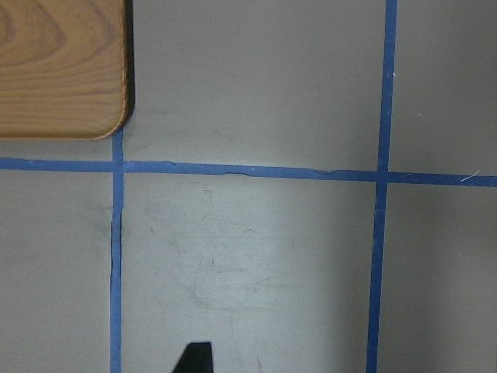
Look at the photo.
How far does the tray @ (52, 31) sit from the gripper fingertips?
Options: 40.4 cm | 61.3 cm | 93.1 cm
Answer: 40.4 cm
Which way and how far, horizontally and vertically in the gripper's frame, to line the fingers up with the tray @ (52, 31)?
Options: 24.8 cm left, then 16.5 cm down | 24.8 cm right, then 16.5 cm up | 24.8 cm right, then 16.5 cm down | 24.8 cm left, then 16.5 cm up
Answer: 24.8 cm left, then 16.5 cm up
